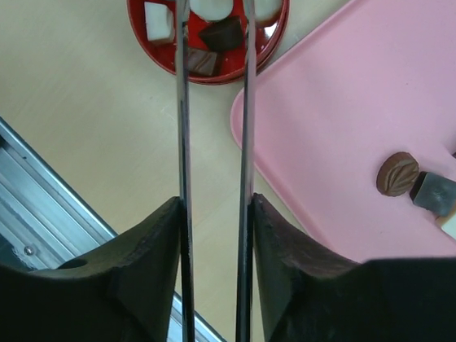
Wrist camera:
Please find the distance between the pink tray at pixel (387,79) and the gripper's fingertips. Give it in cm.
16.9 centimetres

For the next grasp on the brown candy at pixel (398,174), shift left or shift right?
right

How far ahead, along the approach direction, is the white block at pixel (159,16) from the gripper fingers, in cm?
14.3 centimetres

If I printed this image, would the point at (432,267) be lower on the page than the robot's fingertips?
yes

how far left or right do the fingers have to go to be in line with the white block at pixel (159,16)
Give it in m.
0.043 metres left

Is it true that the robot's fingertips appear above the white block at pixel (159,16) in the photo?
no

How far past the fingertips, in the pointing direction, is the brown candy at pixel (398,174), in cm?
6.1 centimetres

